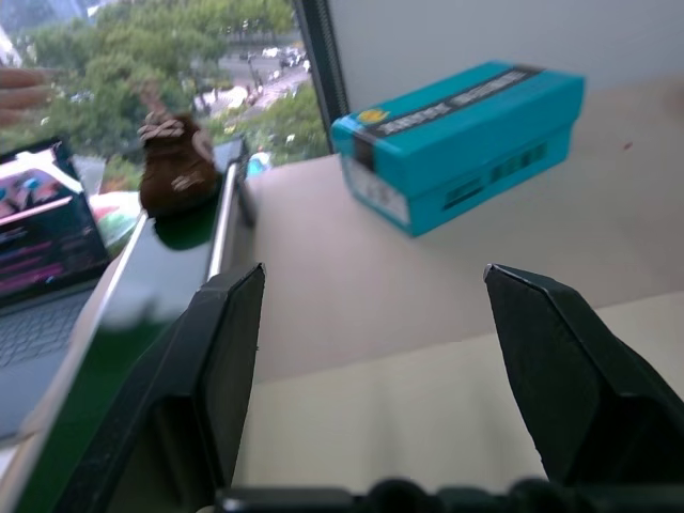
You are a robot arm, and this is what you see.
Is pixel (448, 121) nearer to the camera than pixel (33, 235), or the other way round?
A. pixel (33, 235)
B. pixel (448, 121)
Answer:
B
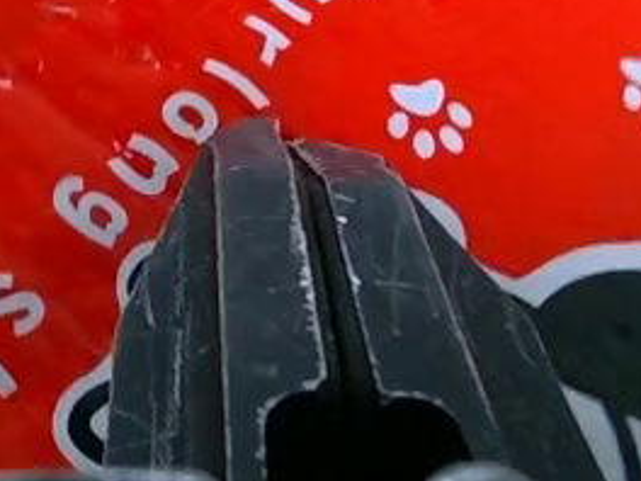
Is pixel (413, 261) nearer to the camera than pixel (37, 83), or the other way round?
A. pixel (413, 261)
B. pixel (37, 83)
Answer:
A
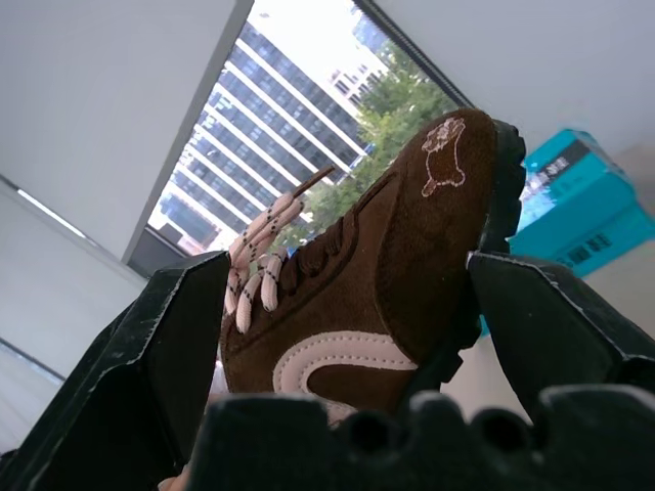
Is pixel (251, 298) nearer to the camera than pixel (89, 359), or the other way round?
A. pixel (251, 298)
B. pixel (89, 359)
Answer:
B
